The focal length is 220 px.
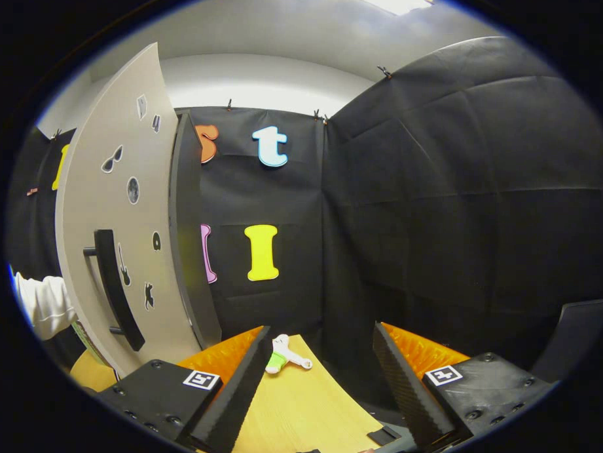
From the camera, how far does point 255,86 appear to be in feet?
3.260

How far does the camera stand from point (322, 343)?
1.190 meters

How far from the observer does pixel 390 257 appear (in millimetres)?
691

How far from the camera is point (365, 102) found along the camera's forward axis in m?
0.762

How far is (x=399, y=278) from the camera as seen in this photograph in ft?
2.117

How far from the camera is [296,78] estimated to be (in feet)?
3.714

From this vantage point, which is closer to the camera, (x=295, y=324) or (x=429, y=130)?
(x=429, y=130)

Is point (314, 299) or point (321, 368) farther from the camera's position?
point (314, 299)

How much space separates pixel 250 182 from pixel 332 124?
0.599m

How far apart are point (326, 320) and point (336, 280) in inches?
13.13

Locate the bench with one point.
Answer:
(297, 411)

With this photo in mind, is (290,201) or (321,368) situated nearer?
(321,368)

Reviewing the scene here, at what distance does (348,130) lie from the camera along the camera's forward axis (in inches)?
35.99

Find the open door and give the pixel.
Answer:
(114,208)

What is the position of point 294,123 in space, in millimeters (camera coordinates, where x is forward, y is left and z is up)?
(1118, 54, 701)

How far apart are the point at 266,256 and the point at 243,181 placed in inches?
17.33

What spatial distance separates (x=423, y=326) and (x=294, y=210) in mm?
874

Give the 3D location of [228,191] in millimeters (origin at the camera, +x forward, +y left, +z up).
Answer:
(946, 349, 192)

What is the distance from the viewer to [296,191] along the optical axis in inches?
44.56
